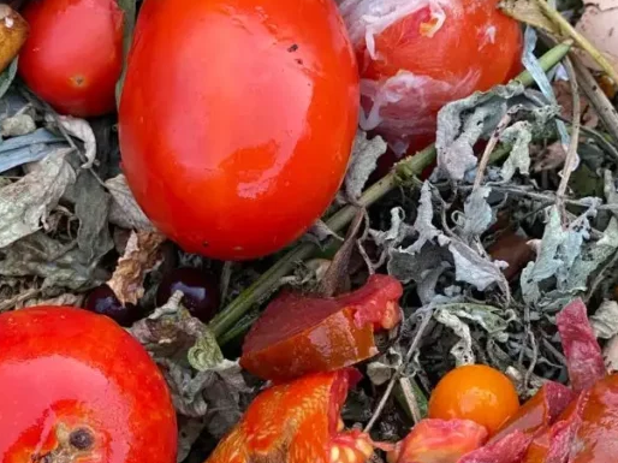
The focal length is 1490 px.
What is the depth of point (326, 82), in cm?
37.5
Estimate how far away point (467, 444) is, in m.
0.359
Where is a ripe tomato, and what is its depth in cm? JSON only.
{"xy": [237, 99], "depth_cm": 36.7}
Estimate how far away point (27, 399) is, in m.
0.360
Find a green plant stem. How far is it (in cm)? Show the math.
Position in the image: (340, 219)
Edge pixels: (212, 330), (570, 45)
Apparent span = √((570 − 212)² + (330 − 45)²) = 458 px
Real span ≈ 12.7 cm
Distance = focal length × real span ÷ apparent span = 1490 × 12.7 ÷ 458 = 41.3 cm
